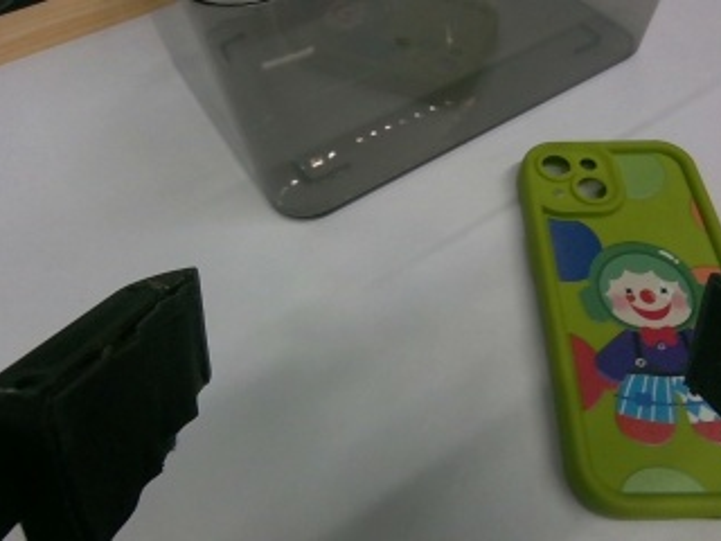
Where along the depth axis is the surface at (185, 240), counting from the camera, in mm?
220 mm.
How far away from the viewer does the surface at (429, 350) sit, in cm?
18.2 cm.
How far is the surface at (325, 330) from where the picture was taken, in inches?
7.5 in.
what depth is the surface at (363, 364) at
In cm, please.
18.2 cm.
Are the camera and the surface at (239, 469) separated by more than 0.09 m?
Yes.
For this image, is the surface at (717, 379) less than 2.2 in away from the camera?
No.
